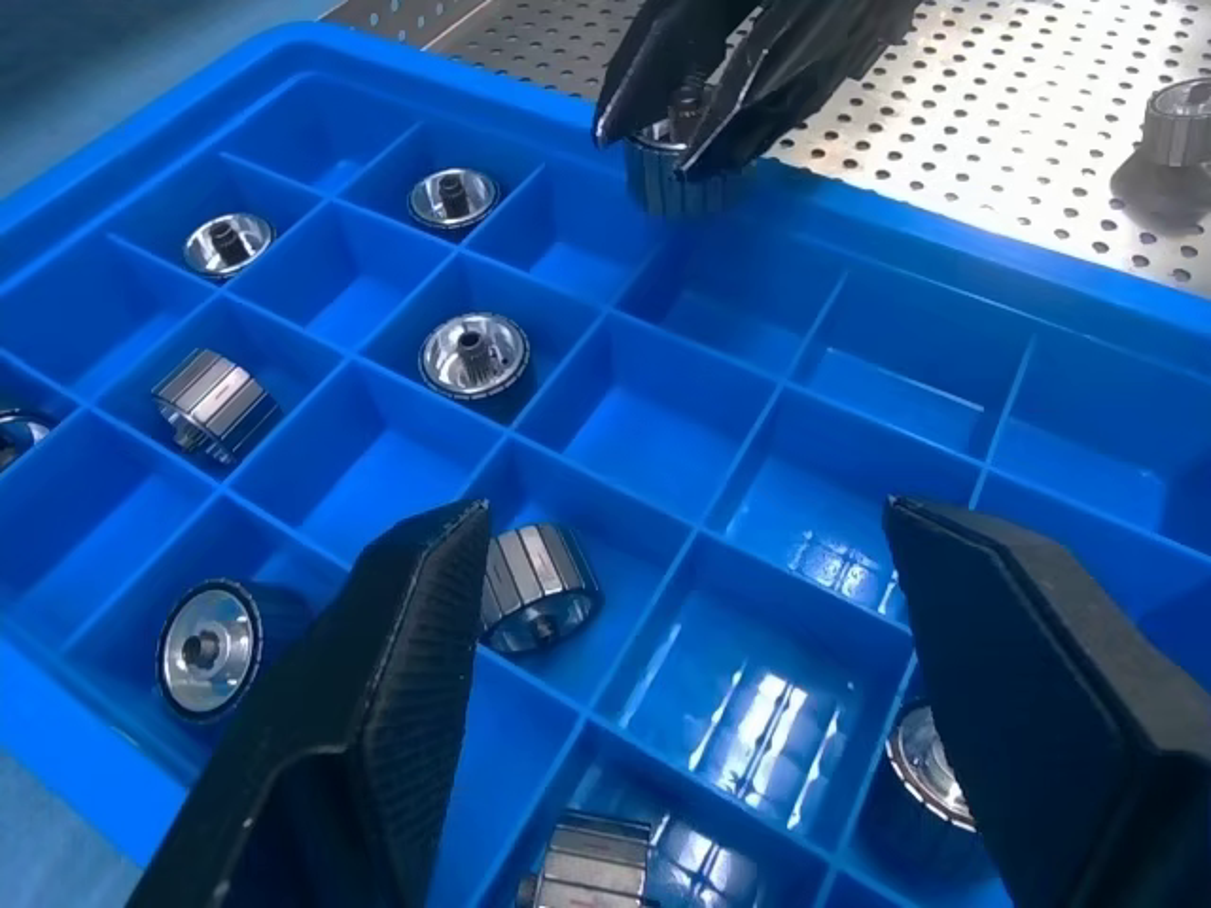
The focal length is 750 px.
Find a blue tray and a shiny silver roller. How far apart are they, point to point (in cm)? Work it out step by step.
Blue tray: pixel (801, 358), depth ≈ 21.4 cm
Shiny silver roller: pixel (540, 585), depth ≈ 18.3 cm
Gap across the image ≈ 9.4 cm
Depth gap = 21.4 - 18.3 = 3.1 cm
Total distance = √(gap across the image² + depth gap²) = √(9.4² + 3.1²) = 9.9 cm
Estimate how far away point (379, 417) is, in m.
0.232
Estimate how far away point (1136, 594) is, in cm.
18.8
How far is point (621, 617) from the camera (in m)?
0.203
